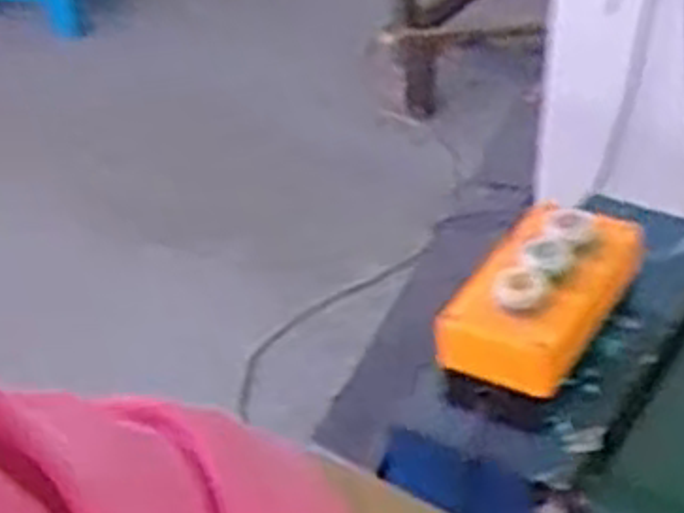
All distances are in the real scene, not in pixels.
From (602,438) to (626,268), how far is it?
10.5 cm

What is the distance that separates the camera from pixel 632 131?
147.4 cm

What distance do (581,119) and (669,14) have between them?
19.8 centimetres

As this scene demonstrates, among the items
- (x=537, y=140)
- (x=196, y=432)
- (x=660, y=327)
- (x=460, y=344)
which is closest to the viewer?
(x=196, y=432)

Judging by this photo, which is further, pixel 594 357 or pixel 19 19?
pixel 19 19

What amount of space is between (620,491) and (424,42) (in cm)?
176.4

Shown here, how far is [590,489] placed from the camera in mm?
707

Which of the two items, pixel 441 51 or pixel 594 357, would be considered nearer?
pixel 594 357

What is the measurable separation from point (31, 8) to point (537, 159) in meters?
1.413

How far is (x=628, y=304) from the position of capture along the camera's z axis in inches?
31.05

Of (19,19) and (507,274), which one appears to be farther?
(19,19)

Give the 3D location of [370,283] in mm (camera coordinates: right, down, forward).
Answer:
(49, 47, 2095)

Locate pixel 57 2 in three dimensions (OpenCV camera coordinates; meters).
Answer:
(-0.598, -0.535, 2.617)

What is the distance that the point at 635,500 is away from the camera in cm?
71.3

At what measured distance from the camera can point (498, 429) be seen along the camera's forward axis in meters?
0.725

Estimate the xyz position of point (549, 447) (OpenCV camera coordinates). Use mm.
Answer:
(122, 113, 714)

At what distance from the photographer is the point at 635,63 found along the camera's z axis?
4.560ft

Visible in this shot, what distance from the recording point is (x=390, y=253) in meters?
2.046

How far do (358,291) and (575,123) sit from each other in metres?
0.698

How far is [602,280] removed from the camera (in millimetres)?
734

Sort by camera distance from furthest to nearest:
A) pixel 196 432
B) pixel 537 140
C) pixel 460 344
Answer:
pixel 537 140, pixel 460 344, pixel 196 432

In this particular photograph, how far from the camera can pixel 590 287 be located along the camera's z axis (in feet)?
2.393

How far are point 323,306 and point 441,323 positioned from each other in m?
1.456
